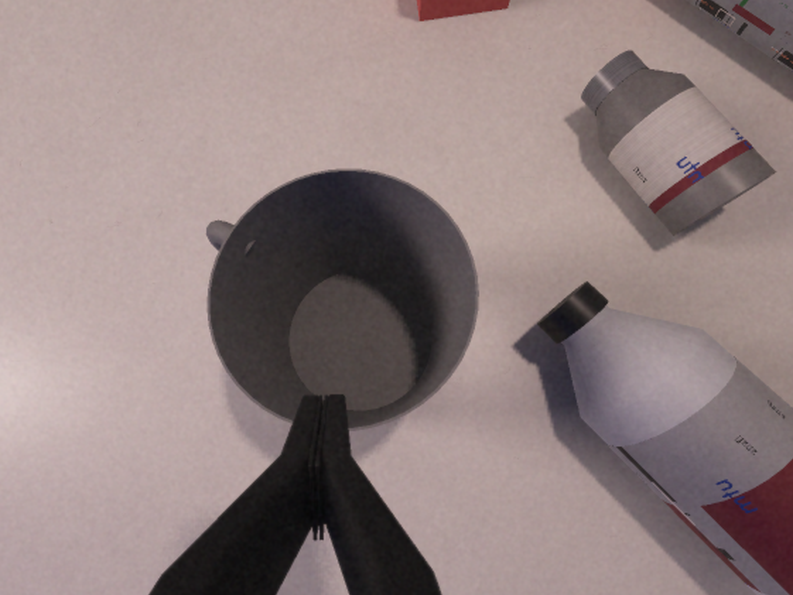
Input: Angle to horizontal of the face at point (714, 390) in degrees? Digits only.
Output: 3
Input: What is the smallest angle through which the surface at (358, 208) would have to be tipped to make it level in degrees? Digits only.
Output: 85
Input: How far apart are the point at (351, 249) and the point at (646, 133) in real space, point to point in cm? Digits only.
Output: 15.9
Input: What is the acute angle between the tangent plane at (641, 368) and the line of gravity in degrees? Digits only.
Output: 54
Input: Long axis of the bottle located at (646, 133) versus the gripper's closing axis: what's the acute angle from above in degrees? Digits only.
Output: 61
